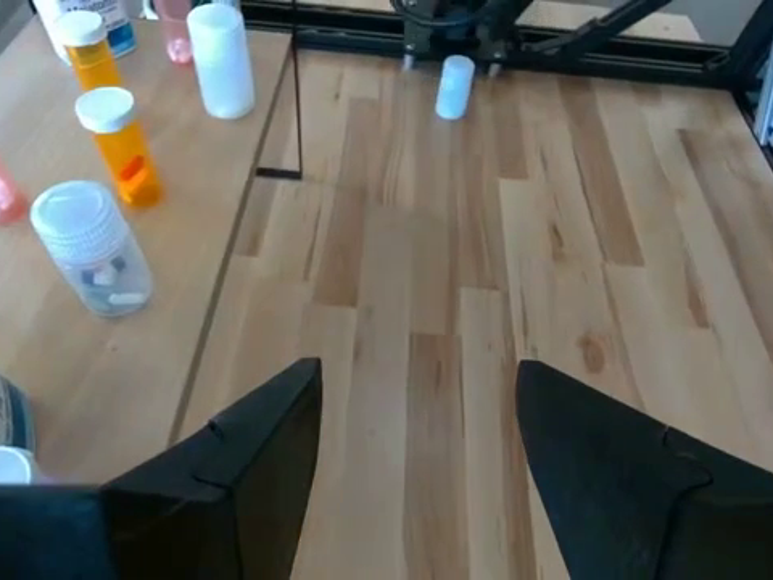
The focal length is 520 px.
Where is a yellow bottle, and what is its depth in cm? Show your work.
Location: (105, 107)
Edges: (100, 89), (135, 205)
Span in pixels = √((135 − 100)² + (205 − 89)²) = 121 px
Physical span ≈ 6.2 cm
Depth = focal length × physical span ÷ span in pixels = 520 × 6.2 ÷ 121 = 26.6 cm
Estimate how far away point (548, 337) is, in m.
0.44
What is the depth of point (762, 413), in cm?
41.2
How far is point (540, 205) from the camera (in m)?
0.53
